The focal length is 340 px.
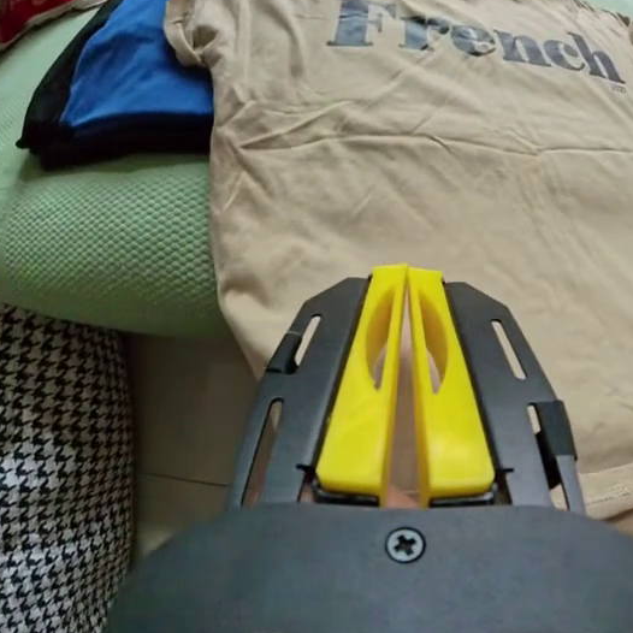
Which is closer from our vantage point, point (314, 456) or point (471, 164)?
point (314, 456)

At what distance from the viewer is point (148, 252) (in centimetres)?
22.6

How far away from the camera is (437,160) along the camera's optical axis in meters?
0.20

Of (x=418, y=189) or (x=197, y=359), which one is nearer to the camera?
(x=418, y=189)

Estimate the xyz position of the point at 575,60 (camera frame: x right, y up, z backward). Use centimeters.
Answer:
(24.4, 26.3, -20.7)

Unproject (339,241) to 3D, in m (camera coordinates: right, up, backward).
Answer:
(0.013, 0.045, -0.200)

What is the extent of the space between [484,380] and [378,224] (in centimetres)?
14.5

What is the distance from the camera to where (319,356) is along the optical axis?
3.55 inches

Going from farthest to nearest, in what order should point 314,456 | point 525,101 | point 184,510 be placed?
point 184,510, point 525,101, point 314,456

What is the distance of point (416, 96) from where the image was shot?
0.21 metres

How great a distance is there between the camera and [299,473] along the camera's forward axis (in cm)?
6.8

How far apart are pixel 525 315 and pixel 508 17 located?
1.089 ft

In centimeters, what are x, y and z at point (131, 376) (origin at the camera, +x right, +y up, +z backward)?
(-33.5, -10.7, -57.4)

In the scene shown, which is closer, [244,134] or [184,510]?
[244,134]

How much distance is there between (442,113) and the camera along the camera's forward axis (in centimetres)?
20.7

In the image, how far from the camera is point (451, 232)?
193 millimetres

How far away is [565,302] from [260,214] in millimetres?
203

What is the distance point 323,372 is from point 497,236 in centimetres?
16.5

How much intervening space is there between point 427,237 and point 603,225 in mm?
137

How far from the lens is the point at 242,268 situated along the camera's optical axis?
0.20m

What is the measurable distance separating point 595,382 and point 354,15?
361mm

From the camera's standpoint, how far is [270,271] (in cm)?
20.0

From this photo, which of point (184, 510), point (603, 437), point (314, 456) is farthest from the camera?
point (184, 510)
